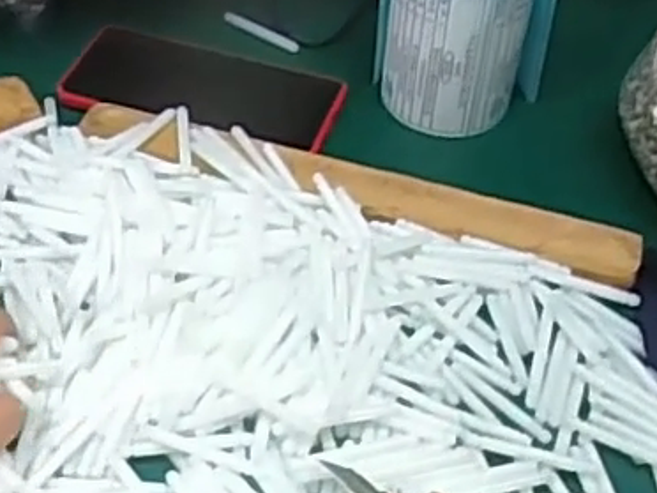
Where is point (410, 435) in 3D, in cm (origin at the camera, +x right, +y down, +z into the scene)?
(3.7, 8.6, 47.4)

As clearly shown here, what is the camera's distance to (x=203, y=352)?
0.490m

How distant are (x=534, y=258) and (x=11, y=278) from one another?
26.9 cm

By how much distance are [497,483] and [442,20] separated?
258 mm

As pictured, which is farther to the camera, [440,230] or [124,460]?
[440,230]

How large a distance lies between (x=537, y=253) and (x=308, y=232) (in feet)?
0.398

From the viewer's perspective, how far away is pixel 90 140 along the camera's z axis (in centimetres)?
58.1

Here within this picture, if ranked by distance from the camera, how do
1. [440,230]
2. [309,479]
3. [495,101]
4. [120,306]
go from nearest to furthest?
1. [309,479]
2. [120,306]
3. [440,230]
4. [495,101]

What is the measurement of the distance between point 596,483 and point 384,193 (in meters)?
0.192

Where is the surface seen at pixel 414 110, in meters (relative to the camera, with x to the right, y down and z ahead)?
(0.051, -0.081, 0.628)

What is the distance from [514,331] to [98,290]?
209mm

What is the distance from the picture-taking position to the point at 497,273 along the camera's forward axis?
1.786 feet

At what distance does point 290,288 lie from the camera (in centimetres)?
51.7

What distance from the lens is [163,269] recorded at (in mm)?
520

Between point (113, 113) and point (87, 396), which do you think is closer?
point (87, 396)

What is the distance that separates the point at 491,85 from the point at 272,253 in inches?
6.89

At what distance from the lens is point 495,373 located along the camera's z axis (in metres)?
0.506

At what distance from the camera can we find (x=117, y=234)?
53.1 centimetres

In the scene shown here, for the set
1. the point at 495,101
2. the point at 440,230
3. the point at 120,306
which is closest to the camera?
the point at 120,306

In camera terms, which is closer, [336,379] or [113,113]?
[336,379]

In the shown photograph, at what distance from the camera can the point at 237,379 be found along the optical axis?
0.481 metres

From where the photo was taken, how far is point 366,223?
1.812 ft

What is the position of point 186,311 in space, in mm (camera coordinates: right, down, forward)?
(-69, 32, 503)
